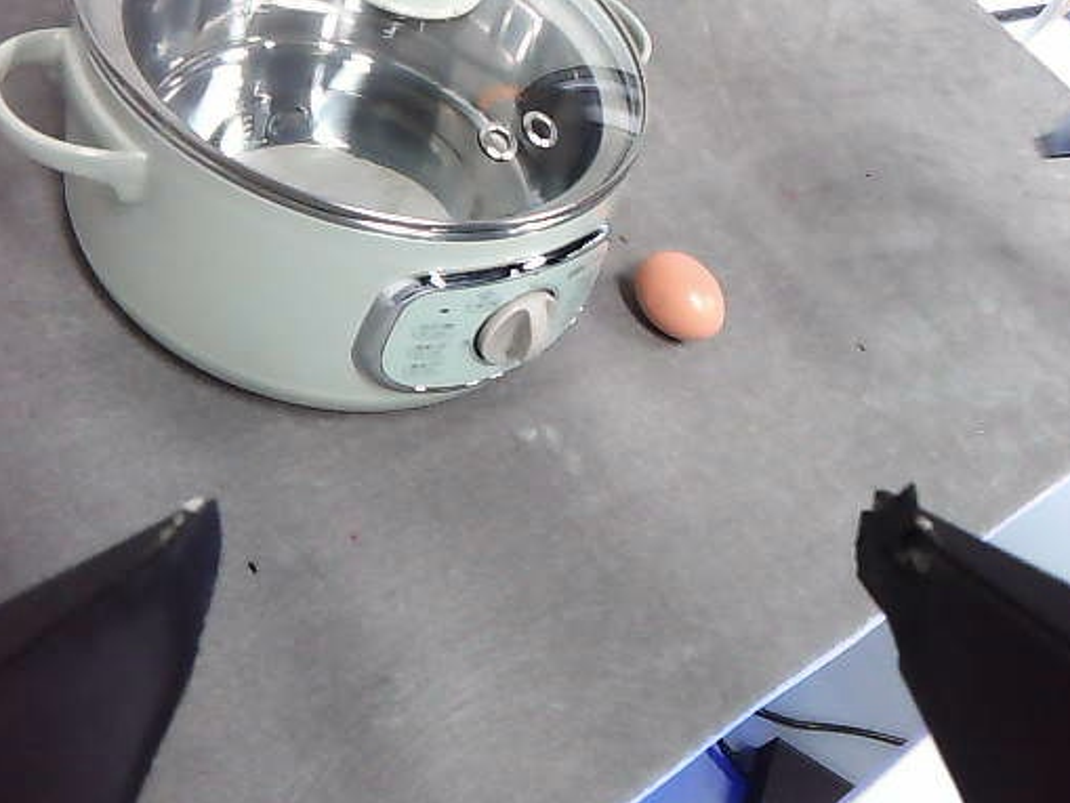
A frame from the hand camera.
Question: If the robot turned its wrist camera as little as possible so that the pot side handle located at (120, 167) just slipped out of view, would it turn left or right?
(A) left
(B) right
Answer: B

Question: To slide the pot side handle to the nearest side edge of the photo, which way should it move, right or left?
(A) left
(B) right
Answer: A

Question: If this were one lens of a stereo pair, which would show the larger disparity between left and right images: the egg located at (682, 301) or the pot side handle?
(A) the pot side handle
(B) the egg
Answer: A

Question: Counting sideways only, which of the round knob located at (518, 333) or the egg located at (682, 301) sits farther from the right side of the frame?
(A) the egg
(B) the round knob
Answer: B

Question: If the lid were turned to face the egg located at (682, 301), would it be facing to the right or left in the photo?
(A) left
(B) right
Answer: B

